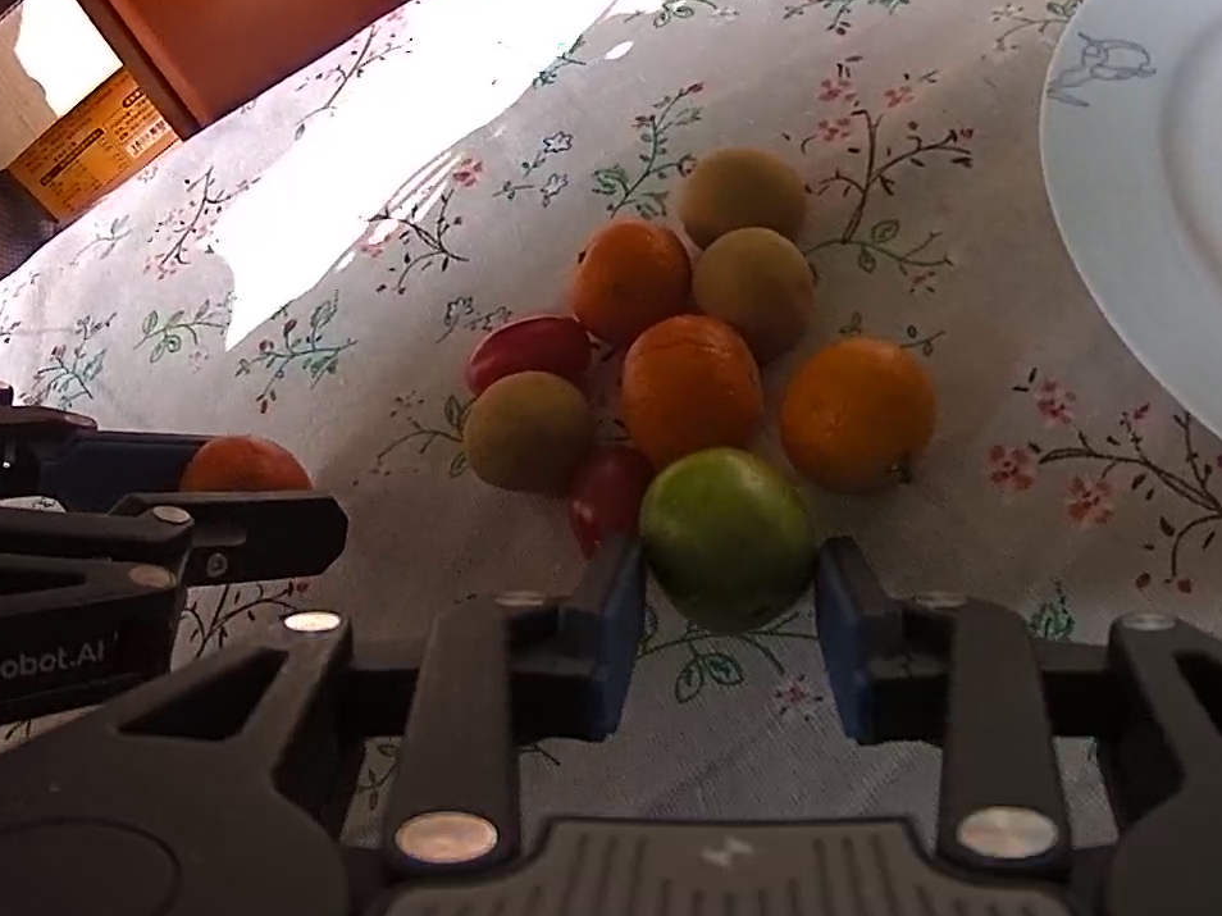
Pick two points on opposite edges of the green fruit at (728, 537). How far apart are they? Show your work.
Physical size ~ 2.8 cm
Edges: (678, 460), (777, 612)
Apparent size = sqrt((777 - 678)**2 + (612 - 460)**2) = 181 px
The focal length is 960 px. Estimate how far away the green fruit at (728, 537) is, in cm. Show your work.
Distance from the camera = focal length * physical size / apparent size = 960 * 2.8 / 181 = 14.9 cm
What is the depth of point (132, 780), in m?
0.055
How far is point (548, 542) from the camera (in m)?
0.202
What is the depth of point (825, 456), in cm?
17.9
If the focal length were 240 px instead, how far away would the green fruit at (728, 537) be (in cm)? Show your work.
Distance from the camera = focal length * physical size / apparent size = 240 * 2.8 / 181 = 3.7 cm
